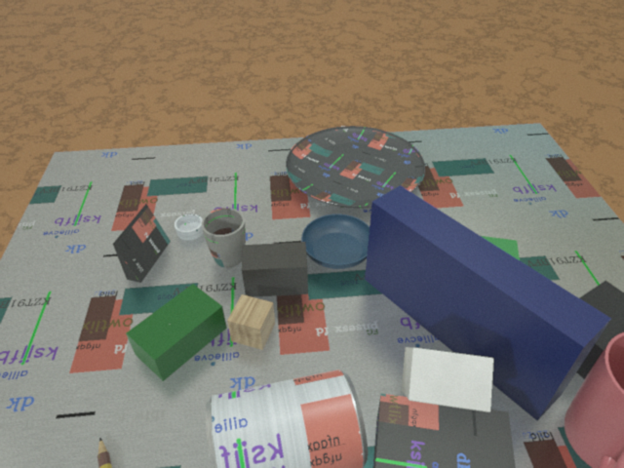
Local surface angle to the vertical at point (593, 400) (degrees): 1
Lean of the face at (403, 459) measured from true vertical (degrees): 90
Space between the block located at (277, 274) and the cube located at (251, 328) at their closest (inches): 0.9
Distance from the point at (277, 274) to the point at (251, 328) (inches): 2.7
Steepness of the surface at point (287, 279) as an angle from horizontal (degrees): 90
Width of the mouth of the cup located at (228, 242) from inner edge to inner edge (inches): 1.6
